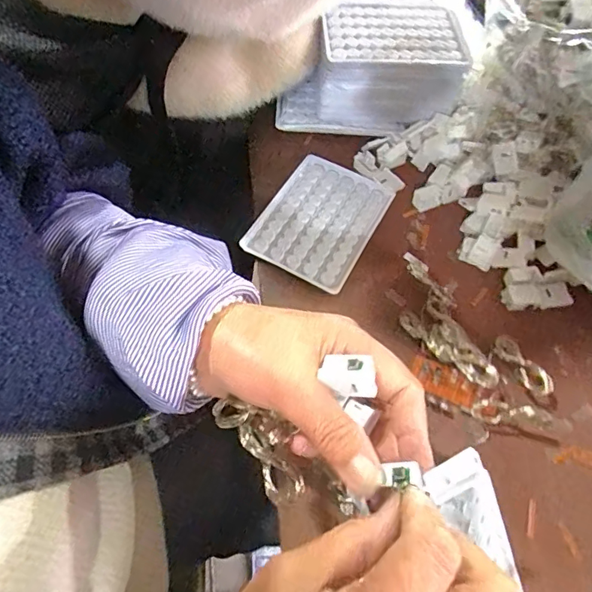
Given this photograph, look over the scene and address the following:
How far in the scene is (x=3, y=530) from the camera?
0.737 feet

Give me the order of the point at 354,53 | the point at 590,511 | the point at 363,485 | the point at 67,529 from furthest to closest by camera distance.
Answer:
the point at 354,53 > the point at 590,511 > the point at 67,529 > the point at 363,485

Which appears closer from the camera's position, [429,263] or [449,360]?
[449,360]

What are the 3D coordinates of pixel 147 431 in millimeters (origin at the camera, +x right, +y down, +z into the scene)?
(-111, 100, 357)

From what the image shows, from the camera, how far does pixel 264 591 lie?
0.19 metres

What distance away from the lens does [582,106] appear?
35.4cm

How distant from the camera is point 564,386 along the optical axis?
0.36 meters

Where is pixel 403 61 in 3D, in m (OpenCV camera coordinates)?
(0.095, -0.206, 0.391)

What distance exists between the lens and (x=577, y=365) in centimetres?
36.6

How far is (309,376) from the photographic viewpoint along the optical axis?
240 millimetres

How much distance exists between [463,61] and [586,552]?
37.9 cm

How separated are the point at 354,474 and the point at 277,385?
55mm

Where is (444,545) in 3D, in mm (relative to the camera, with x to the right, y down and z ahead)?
(52, 87, 171)

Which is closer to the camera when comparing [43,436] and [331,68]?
[43,436]

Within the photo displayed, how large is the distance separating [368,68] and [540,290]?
24.2 cm

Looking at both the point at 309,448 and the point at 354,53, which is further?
the point at 354,53

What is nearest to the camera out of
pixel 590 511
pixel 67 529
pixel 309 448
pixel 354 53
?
pixel 309 448

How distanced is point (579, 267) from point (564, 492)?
0.16 meters

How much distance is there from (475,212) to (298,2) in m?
0.24

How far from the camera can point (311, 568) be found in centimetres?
19.2

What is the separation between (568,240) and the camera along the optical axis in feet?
1.20

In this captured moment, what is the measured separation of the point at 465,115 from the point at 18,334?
1.338 ft

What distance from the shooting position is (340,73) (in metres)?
0.40
